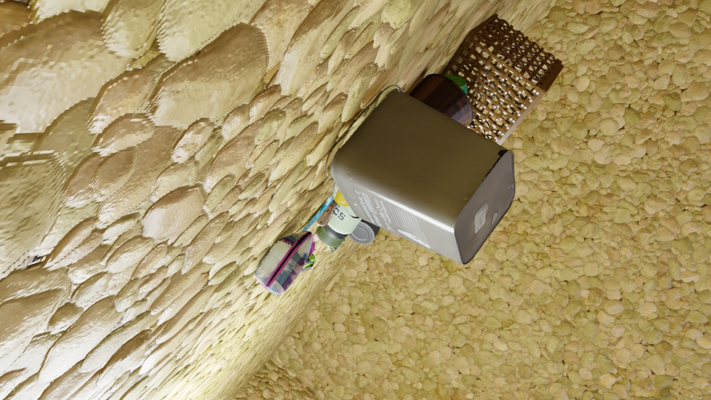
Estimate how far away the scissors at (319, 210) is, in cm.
105.8
